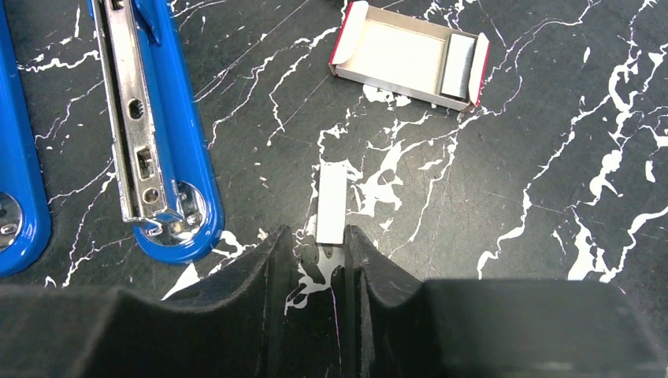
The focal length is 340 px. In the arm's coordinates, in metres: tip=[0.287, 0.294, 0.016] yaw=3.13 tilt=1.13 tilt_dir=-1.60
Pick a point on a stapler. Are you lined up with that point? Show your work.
Stapler: pixel (168, 189)
Going straight down, the gripper lands at: (316, 234)
Gap right in the image: about -0.055 m
Gap up in the image: about 0.013 m
Image right, in the arm's axes = (cos(yaw), sin(yaw)) = (cos(3.13), sin(3.13)) = (-1.000, 0.012)
Image up, in the arm's axes = (-sin(yaw), cos(yaw)) = (-0.012, -1.000)
Move = gap right * image right + gap up * image up = -0.055 * (-1.000, 0.012) + 0.013 * (-0.012, -1.000) = (0.055, -0.014) m
Goal = tip + move = (0.287, 0.294) + (0.055, -0.014) = (0.342, 0.280) m
Distance to move = sqrt(0.055^2 + (-0.014)^2) = 0.057 m
Lined up (within 0.02 m)? 0.057 >= 0.02, so no
